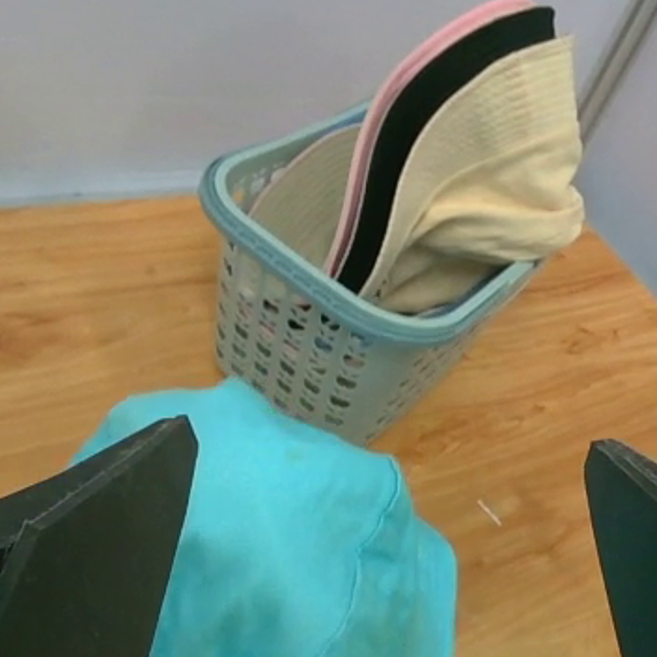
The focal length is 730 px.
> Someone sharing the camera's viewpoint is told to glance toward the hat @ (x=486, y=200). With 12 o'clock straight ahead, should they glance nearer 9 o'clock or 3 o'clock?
3 o'clock
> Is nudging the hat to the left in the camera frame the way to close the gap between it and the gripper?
yes
